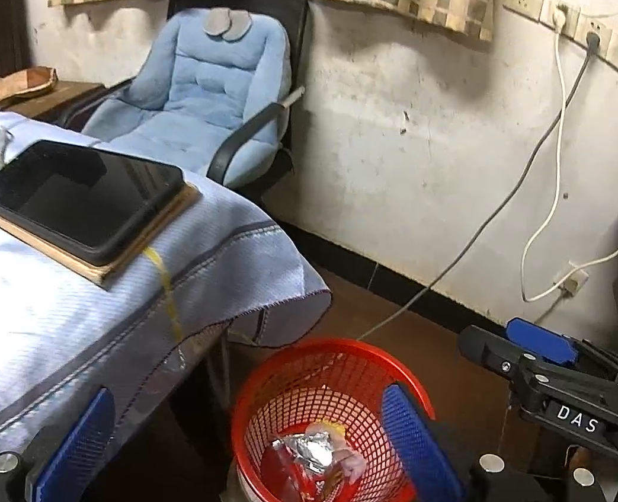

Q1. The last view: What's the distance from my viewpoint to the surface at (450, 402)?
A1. Roughly 95.4 centimetres from the viewpoint.

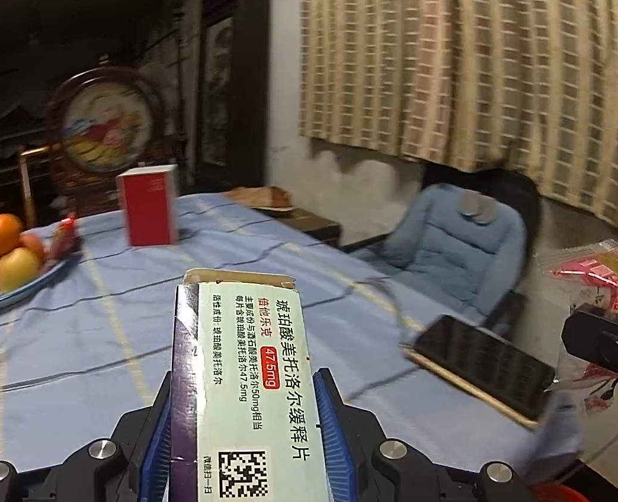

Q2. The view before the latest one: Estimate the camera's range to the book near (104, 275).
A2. It's about 15.8 centimetres away.

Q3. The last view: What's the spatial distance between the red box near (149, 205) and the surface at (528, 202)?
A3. Approximately 98.2 centimetres.

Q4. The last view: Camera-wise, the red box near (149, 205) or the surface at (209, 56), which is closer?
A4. The red box near (149, 205) is closer to the camera.

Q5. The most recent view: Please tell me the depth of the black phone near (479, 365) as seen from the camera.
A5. That's 32.9 centimetres.

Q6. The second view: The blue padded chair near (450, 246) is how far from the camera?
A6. It's about 109.3 centimetres away.

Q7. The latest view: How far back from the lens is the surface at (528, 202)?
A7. Looks like 92.2 centimetres.

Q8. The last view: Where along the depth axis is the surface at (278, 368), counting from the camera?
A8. Estimated at 10.6 centimetres.

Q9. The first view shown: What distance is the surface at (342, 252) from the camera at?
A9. Around 118.9 centimetres.

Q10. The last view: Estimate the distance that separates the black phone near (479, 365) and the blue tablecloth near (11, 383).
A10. ~48.6 centimetres

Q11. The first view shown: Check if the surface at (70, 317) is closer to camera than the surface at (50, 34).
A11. Yes.

